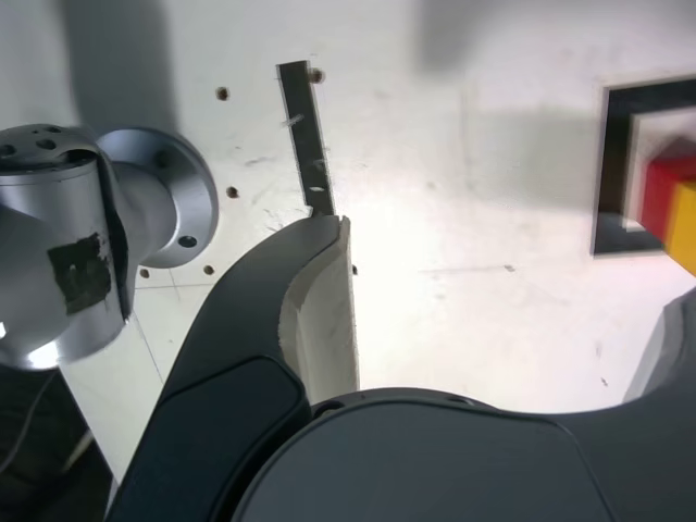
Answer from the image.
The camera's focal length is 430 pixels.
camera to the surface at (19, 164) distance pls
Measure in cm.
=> 19.4 centimeters
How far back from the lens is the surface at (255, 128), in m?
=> 0.287 meters
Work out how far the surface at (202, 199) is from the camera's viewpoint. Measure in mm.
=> 304 millimeters
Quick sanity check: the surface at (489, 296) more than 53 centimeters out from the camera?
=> no
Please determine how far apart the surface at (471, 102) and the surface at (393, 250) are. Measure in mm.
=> 110 millimeters
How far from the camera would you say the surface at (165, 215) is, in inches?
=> 11.5 inches
